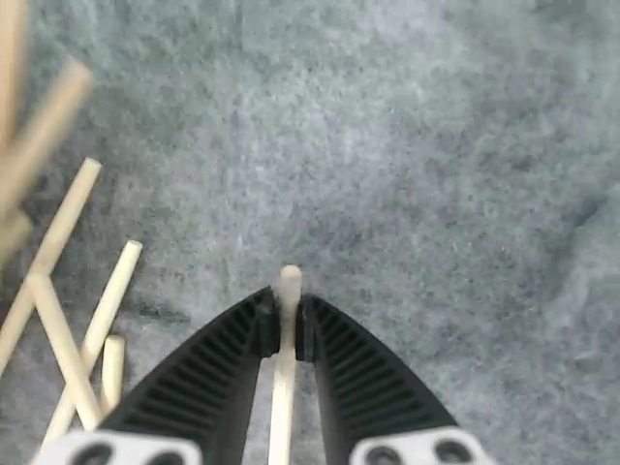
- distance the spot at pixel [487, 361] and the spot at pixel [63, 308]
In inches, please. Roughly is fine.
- 5in
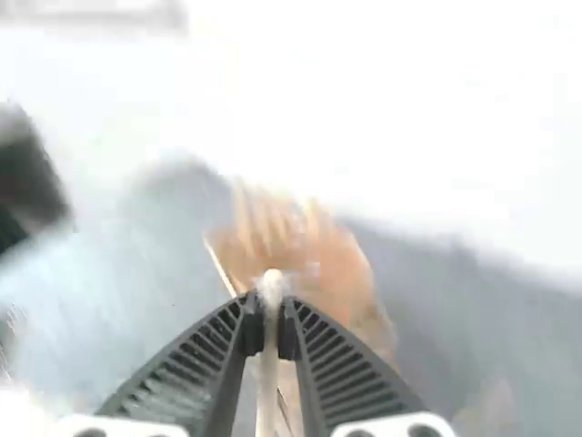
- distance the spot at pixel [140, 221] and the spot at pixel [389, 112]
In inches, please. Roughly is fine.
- 15in
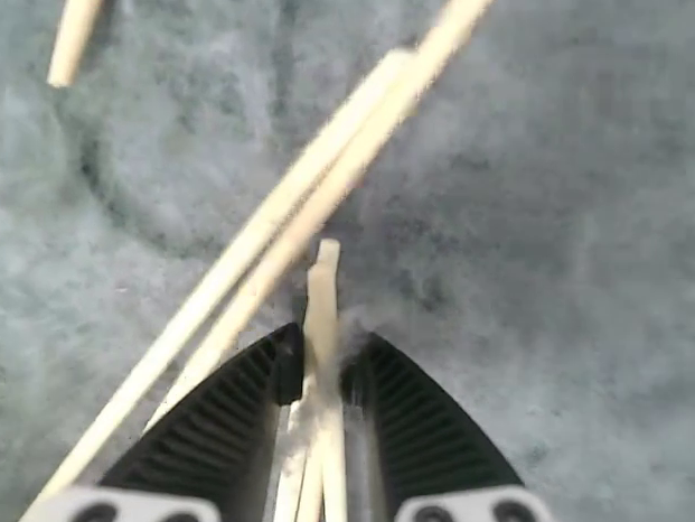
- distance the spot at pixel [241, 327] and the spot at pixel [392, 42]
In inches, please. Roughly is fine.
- 3in
